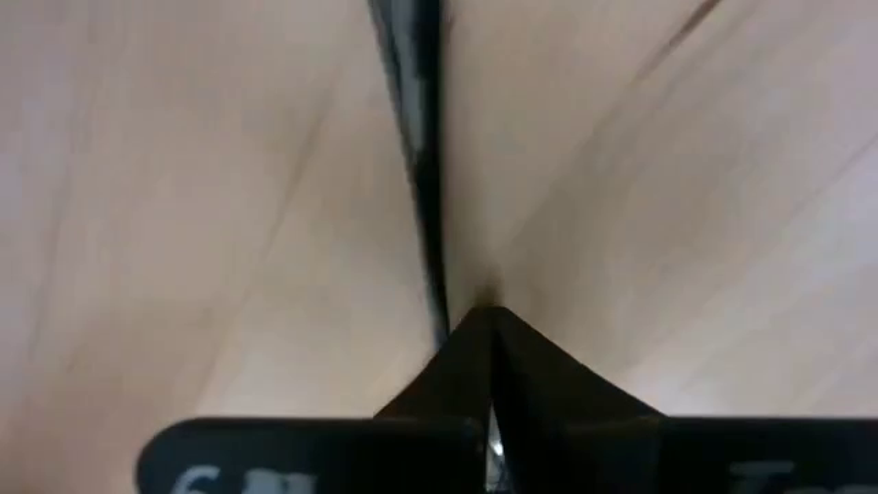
From the jaws, how far left or right is the thin dark spoon at pixel [423, 165]? In metres, please.
Answer:
0.014 m to the left
Based on the hand-eye camera, up or down to aim at the thin dark spoon at pixel [423, 165]?
Answer:
up
